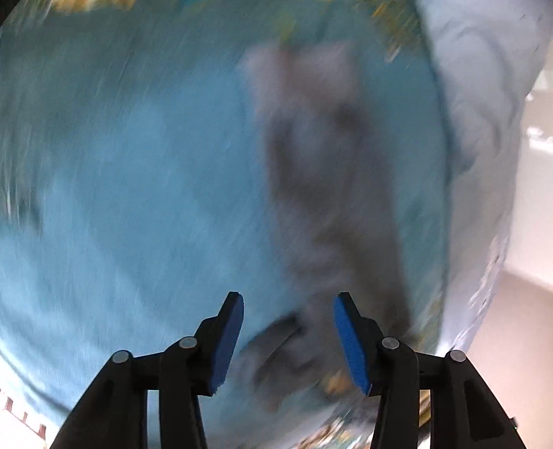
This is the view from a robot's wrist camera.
Measure the spot at 201,311 to the grey garment at 321,165, straight line. Give it in m. Answer: approx 0.161 meters
depth of the grey garment at 321,165 relative to the teal floral bedspread at 128,176, how much more
Give it in m. Answer: 0.067 meters.
Please report the distance between the lens and the spot at 354,194. Give it in m. Answer: The spot at 354,194 sits about 0.228 meters away.
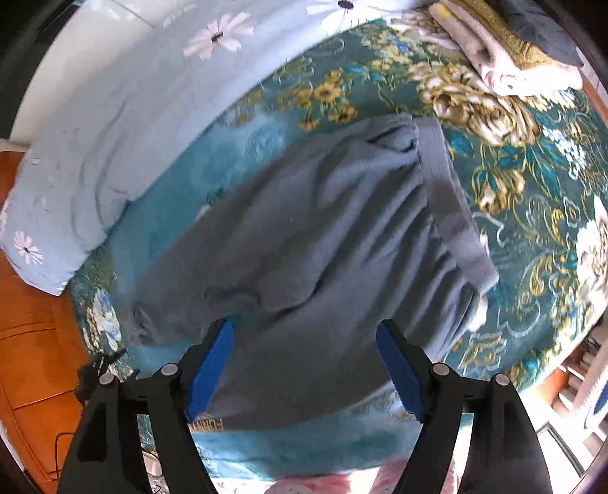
Measure the waistband at 452,198 to the spot at 332,163, straight line. Give it in m. Answer: approx 0.164 meters
depth of the spot at 197,307 relative to the waistband at 452,198, how much more
Give it in m. Answer: 0.146 meters.
Please report the distance between the lens and the spot at 124,151. Give it in m. Answer: The spot at 124,151 sits about 0.381 meters away.
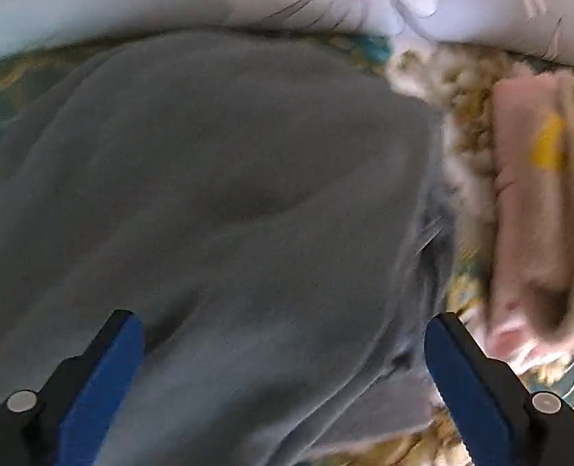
Measure the spot at 479,412 to the grey folded garment at 192,224, straight line. Give it in m. Answer: approx 0.108 meters
Please report the distance between the lens and the spot at 106,35. Give it in m. Answer: The spot at 106,35 sits about 0.187 meters away.
